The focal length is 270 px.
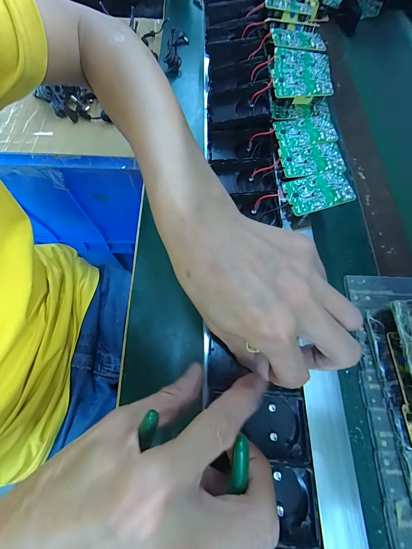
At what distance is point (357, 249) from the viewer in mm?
332

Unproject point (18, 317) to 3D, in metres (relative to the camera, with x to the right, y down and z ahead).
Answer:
(-0.219, 0.045, 0.318)

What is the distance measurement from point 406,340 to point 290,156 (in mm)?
205

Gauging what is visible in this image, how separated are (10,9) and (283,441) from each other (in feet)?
1.242

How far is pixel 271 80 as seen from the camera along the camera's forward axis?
0.876 feet

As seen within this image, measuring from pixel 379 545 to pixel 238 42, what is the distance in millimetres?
527

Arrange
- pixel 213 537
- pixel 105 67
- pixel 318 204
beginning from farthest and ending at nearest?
pixel 318 204 → pixel 105 67 → pixel 213 537

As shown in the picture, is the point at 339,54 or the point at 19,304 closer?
the point at 19,304

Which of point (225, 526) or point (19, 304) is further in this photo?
point (19, 304)

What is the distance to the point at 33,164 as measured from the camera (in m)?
0.392

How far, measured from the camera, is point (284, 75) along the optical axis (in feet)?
0.876

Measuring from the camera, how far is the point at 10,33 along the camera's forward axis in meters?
0.172

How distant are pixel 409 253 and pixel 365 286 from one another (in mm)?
83

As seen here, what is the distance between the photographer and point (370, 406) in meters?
0.283

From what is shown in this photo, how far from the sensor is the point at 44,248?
41.1 cm

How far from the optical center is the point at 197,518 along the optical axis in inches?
5.67

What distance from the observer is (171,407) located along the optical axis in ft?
0.624

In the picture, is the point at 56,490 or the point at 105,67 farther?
the point at 105,67

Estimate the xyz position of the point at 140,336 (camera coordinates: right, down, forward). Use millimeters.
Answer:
(-73, 64, 309)

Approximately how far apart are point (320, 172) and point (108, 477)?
28.5 cm

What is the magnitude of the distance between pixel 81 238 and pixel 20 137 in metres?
0.300

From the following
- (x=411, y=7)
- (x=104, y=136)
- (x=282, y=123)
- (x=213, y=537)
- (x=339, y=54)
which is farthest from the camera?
(x=411, y=7)

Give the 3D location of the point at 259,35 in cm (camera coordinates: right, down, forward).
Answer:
(6.9, -30.6, 30.5)
